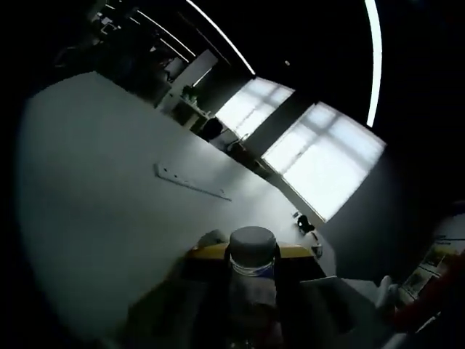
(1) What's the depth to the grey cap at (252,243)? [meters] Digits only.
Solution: 0.099
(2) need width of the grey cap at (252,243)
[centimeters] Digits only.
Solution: 3.2
